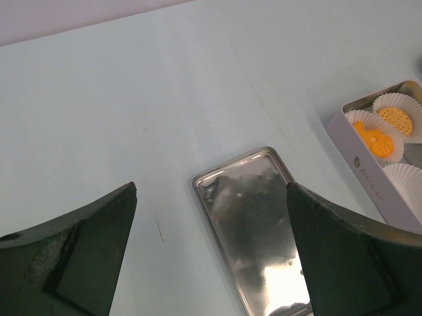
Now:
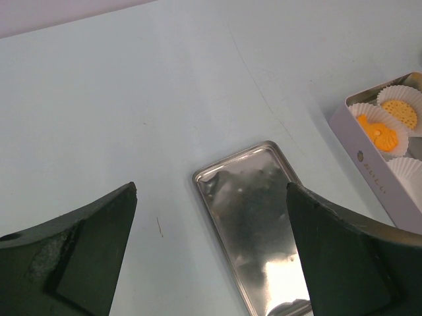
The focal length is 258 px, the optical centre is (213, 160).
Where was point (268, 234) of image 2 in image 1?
[266, 238]
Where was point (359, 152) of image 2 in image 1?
[356, 158]
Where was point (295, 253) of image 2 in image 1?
[294, 257]
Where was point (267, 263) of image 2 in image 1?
[266, 267]
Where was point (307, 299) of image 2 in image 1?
[306, 301]
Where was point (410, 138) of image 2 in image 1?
[405, 144]
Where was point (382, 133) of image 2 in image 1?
[378, 140]
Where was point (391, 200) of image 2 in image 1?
[387, 205]
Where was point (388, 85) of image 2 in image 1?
[383, 93]
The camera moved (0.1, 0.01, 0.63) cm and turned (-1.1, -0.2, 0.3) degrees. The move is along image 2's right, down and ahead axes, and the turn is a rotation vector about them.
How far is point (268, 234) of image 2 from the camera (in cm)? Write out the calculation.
Match in image 1: (266, 238)
Lens distortion: small
With the camera's turn undone = (266, 238) rotated by (1.1, 0.2, -0.3) degrees = (267, 232)
Parallax in y = 232 - 234 = -2 px, too small to triangulate
Estimated depth: about 30.4 cm
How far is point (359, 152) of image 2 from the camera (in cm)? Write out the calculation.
Match in image 1: (356, 158)
Lens distortion: small
With the camera's turn undone = (356, 158) rotated by (1.1, 0.2, -0.3) degrees = (357, 152)
Parallax in x = 357 - 359 = -2 px, too small to triangulate
Estimated depth: about 31.7 cm
